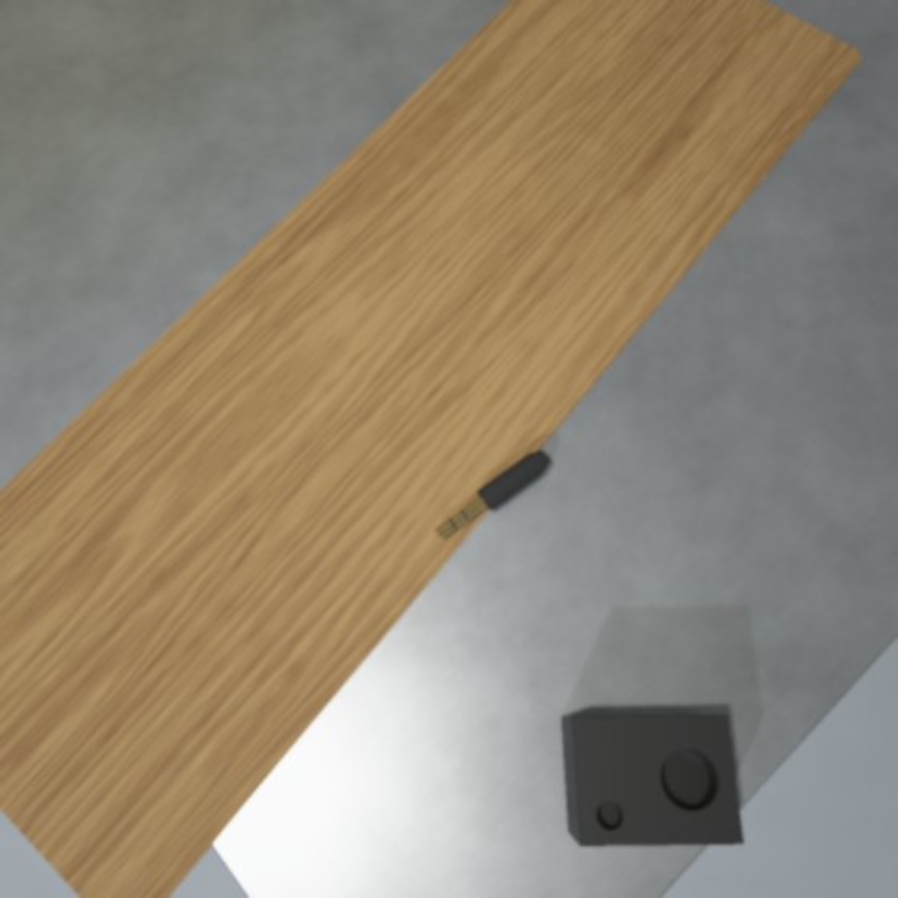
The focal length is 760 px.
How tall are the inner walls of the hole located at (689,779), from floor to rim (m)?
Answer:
0.014
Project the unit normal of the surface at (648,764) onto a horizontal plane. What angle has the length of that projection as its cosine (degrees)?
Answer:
90
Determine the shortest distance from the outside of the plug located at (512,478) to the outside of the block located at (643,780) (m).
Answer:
0.102
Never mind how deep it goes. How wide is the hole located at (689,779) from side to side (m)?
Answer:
0.024
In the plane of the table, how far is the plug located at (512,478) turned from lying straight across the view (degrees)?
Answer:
36
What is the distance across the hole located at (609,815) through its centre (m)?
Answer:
0.011
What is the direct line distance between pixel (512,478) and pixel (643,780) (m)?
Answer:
0.150
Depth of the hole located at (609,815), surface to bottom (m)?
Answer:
0.010
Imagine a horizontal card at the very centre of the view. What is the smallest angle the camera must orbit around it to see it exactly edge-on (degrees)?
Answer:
70
